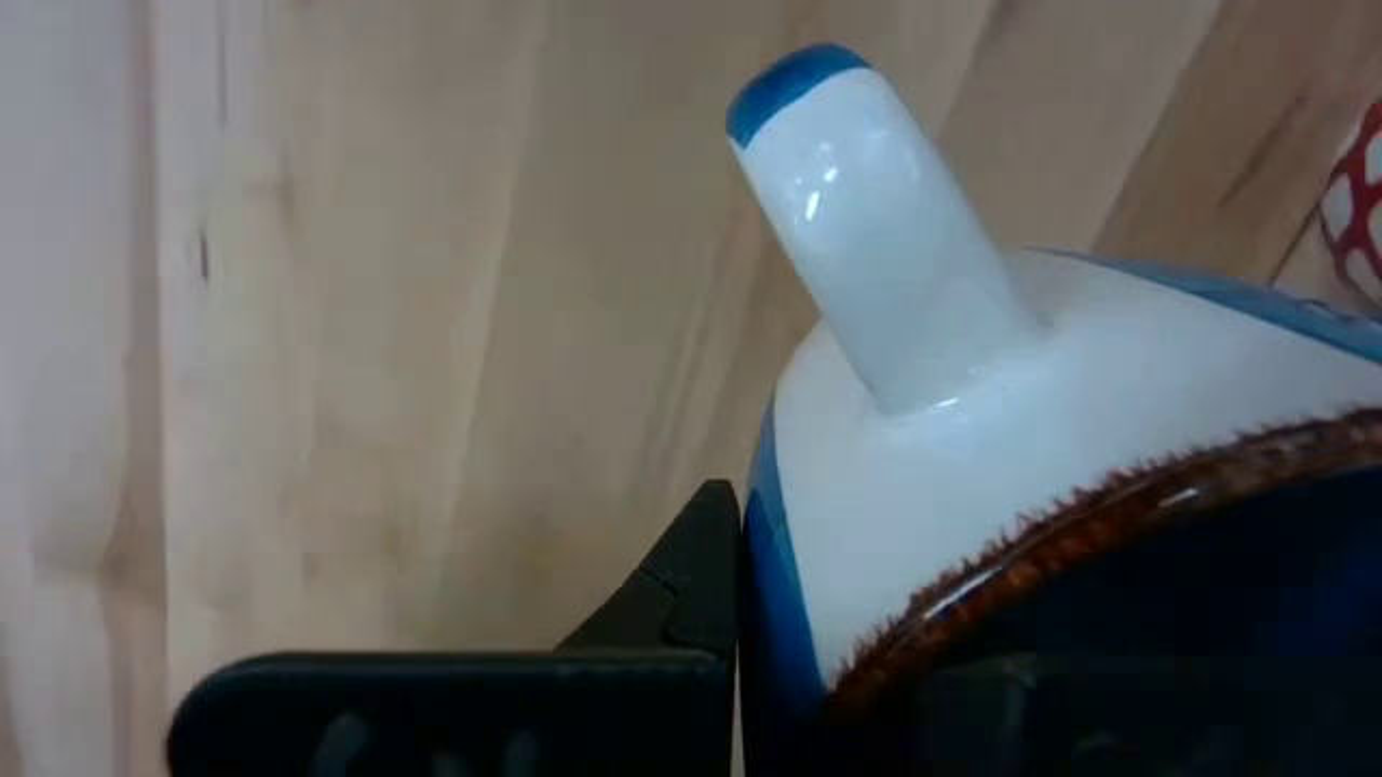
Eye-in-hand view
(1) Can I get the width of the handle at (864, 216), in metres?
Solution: 0.016
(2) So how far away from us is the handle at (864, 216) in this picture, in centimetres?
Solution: 6.0
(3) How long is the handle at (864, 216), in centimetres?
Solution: 3.4
